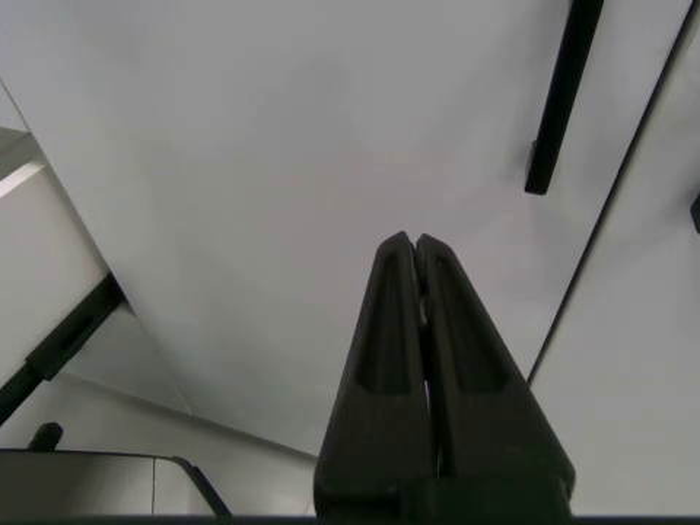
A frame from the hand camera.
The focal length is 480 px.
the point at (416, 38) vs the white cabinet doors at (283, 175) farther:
the white cabinet doors at (283, 175)
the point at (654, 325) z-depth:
0.278 m
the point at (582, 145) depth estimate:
0.218 m
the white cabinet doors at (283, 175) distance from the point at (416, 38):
0.124 m
